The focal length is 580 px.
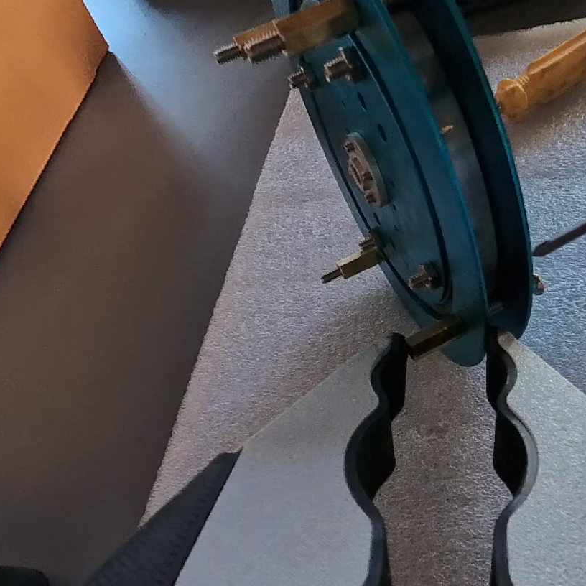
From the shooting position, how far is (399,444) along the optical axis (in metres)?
0.173

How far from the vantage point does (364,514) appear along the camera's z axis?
79 mm

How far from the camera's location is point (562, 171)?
22.1 centimetres

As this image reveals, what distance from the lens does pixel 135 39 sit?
1.442 feet

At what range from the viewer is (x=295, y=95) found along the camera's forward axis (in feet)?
1.075

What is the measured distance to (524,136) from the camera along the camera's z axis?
243 millimetres

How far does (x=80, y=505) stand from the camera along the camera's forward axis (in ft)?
0.687

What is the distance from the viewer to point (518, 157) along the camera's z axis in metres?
0.235
